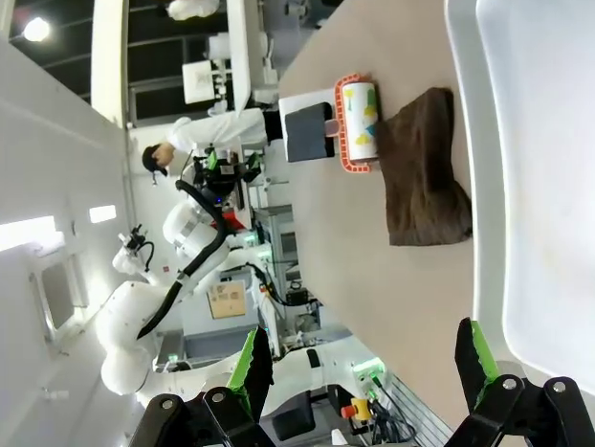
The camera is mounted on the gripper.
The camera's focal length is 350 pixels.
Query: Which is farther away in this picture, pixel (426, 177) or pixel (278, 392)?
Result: pixel (278, 392)
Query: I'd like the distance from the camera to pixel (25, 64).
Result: 209.9 cm
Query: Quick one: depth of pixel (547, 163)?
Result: 20.6 cm
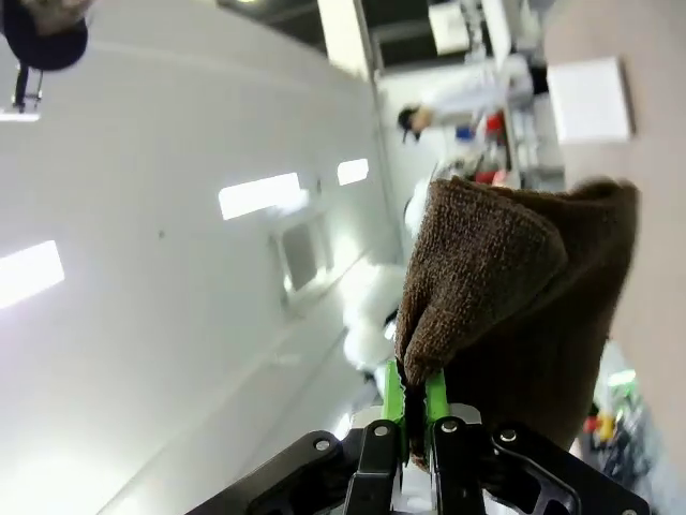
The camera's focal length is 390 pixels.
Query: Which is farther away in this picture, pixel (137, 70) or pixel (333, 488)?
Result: pixel (137, 70)
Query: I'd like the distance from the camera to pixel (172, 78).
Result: 197.8 cm
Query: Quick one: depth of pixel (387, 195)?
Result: 561.2 cm
